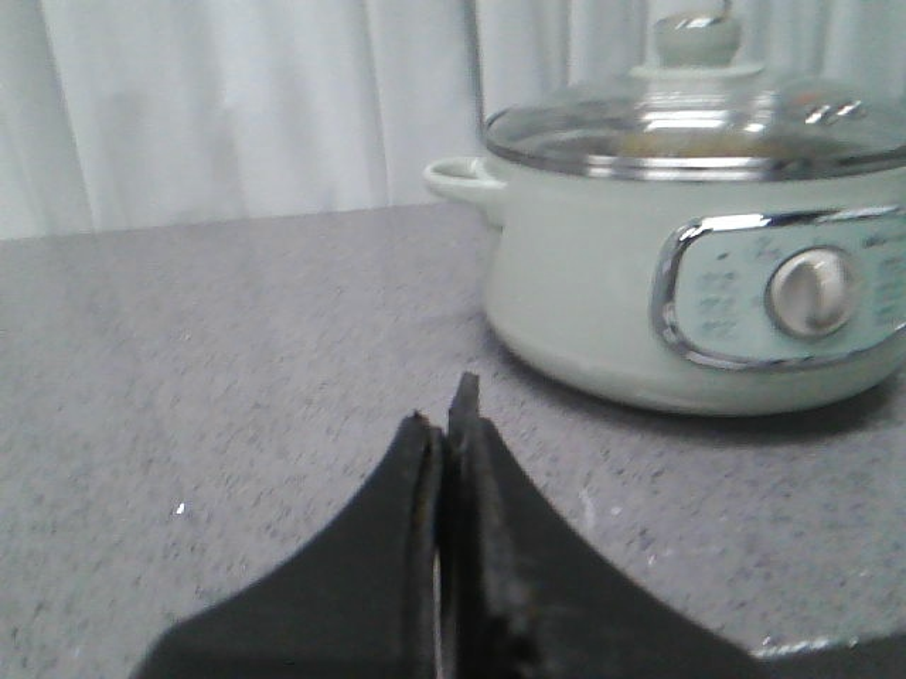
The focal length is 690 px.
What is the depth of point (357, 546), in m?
0.08
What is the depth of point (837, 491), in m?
0.30
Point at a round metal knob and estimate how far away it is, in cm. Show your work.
Location: (813, 290)
Opposite edges: (769, 308), (857, 279)
Size in the image = sqrt((857 - 769)^2 + (308 - 279)^2) = 93 px
Real size: about 3.8 cm
Distance = focal length * real size / size in the image = 690 * 3.8 / 93 = 28.2 cm
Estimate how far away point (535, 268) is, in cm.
35.7
